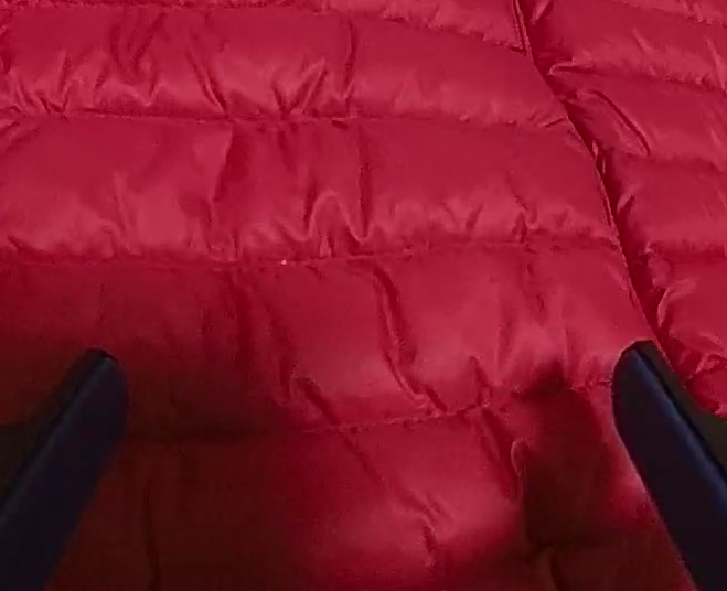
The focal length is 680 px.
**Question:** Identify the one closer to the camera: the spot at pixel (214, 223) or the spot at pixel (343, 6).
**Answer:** the spot at pixel (214, 223)

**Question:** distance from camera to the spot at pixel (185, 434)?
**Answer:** 0.117 meters

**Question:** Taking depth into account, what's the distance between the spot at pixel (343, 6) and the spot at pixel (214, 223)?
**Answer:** 0.070 meters

